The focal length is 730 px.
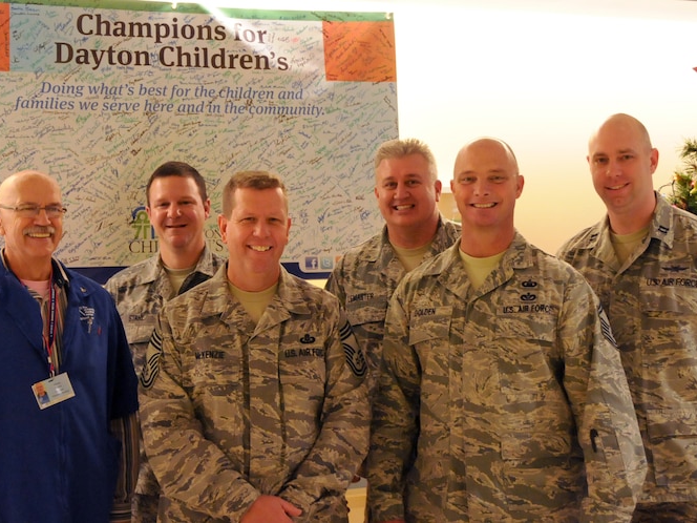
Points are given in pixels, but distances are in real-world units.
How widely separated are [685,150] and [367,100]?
6.22 feet

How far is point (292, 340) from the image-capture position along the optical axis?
247 centimetres

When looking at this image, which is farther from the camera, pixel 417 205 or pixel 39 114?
pixel 39 114

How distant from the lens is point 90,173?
13.0 feet

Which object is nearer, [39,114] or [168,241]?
[168,241]

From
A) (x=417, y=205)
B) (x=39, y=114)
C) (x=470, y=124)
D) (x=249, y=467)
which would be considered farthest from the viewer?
(x=470, y=124)

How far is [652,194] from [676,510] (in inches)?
48.7

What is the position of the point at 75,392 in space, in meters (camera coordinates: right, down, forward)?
(-0.93, 0.44, 2.46)

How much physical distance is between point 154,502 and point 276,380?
0.90m

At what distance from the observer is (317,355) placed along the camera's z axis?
249cm

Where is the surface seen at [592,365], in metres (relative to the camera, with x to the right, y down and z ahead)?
(0.76, 0.33, 2.28)

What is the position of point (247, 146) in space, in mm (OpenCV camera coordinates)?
(-580, -658, 4164)

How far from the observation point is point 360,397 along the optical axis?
8.09 ft

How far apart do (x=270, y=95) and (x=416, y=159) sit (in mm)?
1448

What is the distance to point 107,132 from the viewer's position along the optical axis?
3981 millimetres

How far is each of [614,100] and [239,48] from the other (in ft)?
9.28

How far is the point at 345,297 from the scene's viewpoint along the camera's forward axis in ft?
10.3

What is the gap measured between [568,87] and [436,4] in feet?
4.02

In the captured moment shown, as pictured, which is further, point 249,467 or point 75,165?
point 75,165

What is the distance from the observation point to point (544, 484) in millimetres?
2319

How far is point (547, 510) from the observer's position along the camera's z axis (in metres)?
2.31

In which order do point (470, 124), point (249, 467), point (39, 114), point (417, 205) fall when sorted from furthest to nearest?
point (470, 124), point (39, 114), point (417, 205), point (249, 467)

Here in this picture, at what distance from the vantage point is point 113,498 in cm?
264
